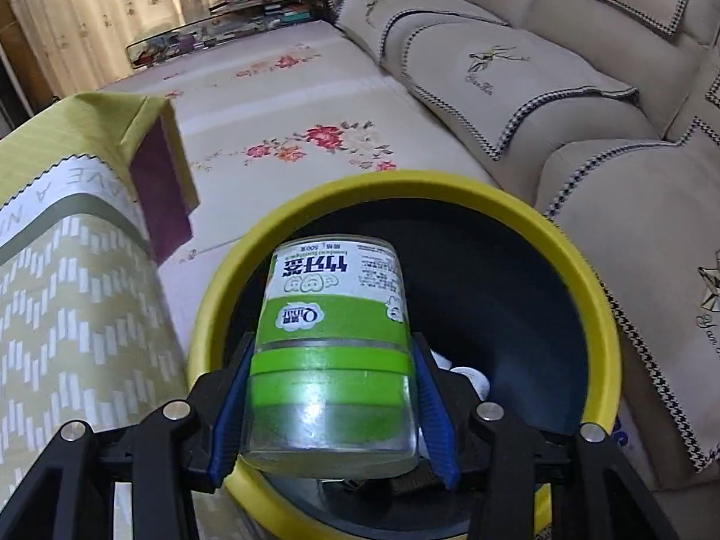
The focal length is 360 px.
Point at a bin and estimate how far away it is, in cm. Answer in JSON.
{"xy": [602, 339], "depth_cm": 14.9}
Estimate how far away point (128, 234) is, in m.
0.212
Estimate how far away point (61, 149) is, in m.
0.219
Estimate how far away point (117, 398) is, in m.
0.119
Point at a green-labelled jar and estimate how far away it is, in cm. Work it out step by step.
Location: (330, 339)
Edge pixels: (251, 357), (413, 357)
Span in the image = 413 - 251 = 162 px
Physical span ≈ 4.6 cm
Depth = focal length * physical span / span in the image = 360 * 4.6 / 162 = 10.2 cm
